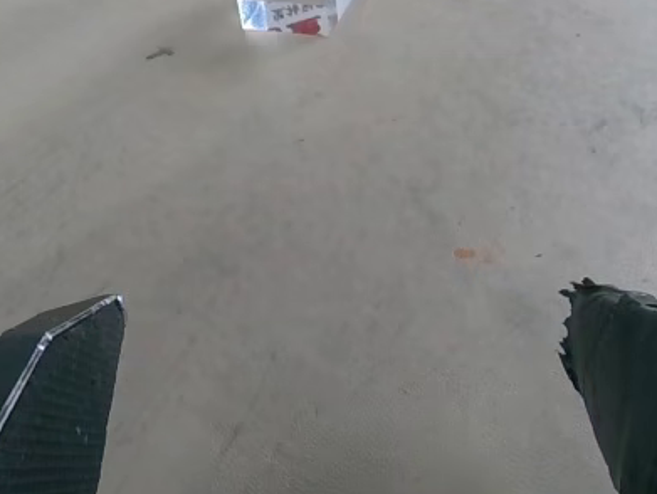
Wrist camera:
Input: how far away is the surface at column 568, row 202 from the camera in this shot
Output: The surface at column 568, row 202 is at a depth of 6.2 in.
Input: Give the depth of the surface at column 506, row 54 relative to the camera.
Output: Judging by eye, the surface at column 506, row 54 is 7.8 in from the camera.
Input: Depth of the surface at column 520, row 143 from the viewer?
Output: The surface at column 520, row 143 appears at a camera distance of 6.7 in.
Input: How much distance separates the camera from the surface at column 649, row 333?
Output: From where the picture was taken, the surface at column 649, row 333 is about 3.3 in away.
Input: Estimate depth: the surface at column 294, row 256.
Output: From the viewpoint of this photo, the surface at column 294, row 256 is 5.8 in away.
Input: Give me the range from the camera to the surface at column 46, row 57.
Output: In this image, the depth of the surface at column 46, row 57 is roughly 8.5 in.
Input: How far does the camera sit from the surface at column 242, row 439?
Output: The surface at column 242, row 439 lies at roughly 4.7 in from the camera.
